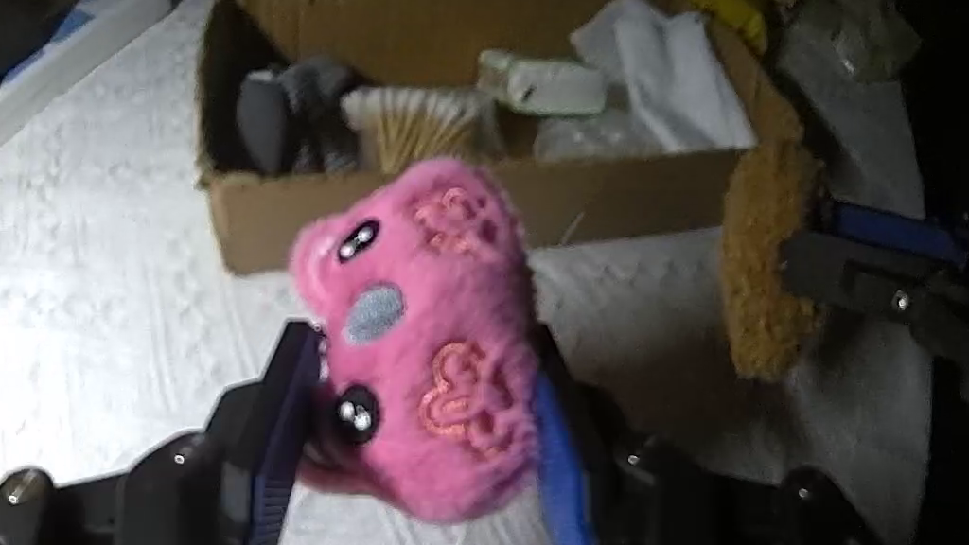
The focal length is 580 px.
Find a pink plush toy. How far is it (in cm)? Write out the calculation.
Location: (418, 286)
Endpoints: (327, 346), (528, 336)
Span in the image = sqrt((528 - 327)^2 + (346 - 336)^2) = 201 px
True span: about 3.7 cm
Distance = focal length * true span / span in the image = 580 * 3.7 / 201 = 10.7 cm
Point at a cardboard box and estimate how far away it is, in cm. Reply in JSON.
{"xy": [403, 26], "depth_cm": 28.6}
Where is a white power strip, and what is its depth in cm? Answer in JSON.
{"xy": [124, 0], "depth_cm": 31.5}
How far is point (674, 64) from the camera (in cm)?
27.9
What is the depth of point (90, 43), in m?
0.297
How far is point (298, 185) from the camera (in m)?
0.179
